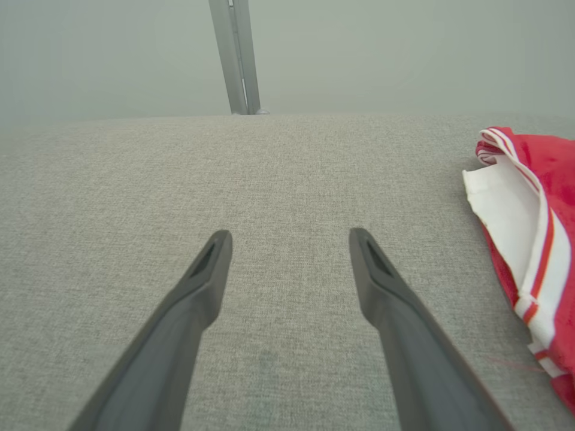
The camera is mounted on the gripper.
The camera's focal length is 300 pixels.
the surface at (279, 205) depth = 23.0 centimetres
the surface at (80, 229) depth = 22.2 centimetres
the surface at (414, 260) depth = 18.7 centimetres
